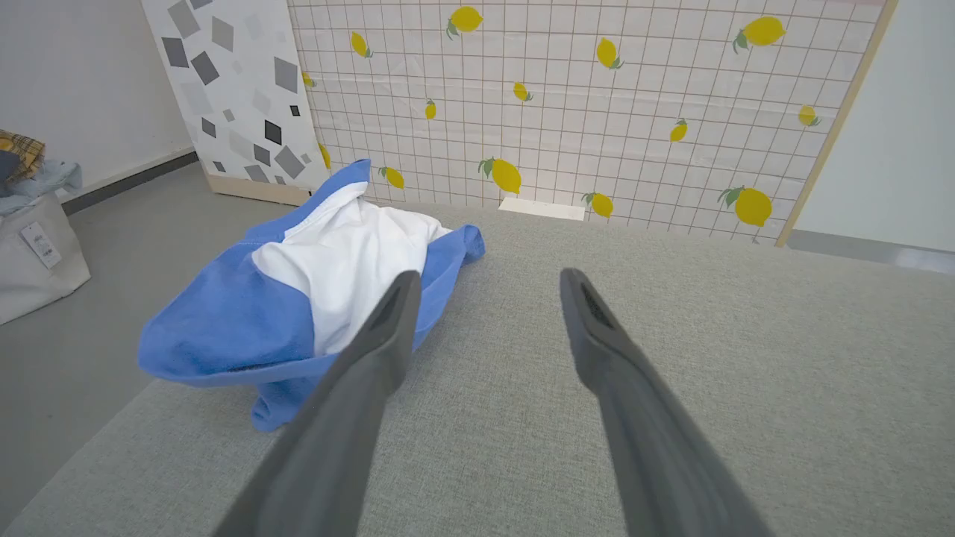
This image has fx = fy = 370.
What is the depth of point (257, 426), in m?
0.24
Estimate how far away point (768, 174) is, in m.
0.80
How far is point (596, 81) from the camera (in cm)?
81.1
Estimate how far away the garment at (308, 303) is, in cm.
24.8
